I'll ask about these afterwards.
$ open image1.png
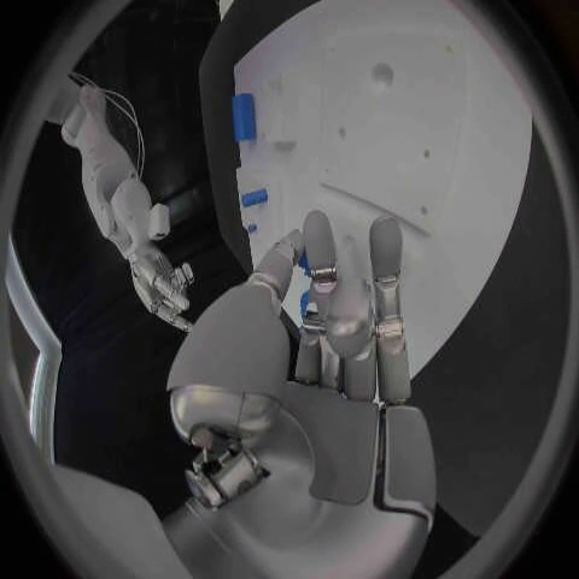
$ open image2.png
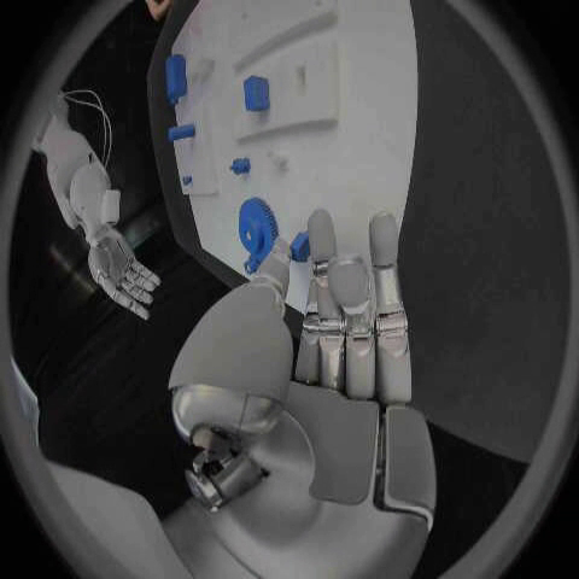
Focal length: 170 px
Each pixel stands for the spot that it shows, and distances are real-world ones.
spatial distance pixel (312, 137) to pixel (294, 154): 21mm
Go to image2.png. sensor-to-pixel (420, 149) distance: 67mm
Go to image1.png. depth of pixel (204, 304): 875mm
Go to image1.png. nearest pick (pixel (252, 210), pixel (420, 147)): pixel (420, 147)
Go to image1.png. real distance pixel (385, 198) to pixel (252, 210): 214mm
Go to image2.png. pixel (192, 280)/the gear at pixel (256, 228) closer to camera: the gear at pixel (256, 228)
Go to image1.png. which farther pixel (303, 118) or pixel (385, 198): pixel (303, 118)
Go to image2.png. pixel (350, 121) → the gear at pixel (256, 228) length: 120mm
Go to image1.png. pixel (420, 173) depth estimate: 72mm
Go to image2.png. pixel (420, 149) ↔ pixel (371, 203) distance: 46mm
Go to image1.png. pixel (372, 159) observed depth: 92mm
